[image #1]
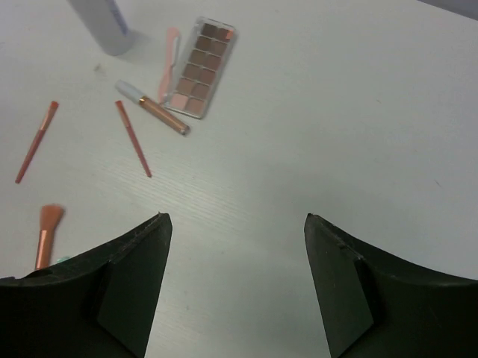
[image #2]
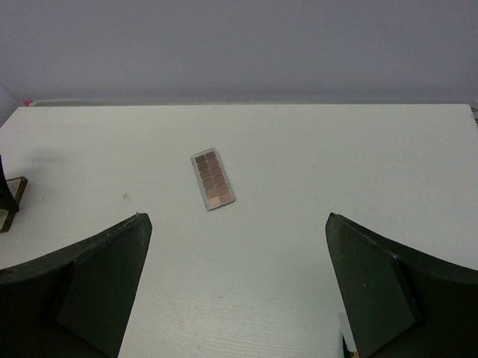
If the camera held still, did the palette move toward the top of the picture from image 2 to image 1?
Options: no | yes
yes
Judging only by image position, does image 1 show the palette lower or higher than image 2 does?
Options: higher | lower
higher
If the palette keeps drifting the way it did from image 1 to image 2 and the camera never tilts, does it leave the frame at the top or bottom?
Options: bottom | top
bottom
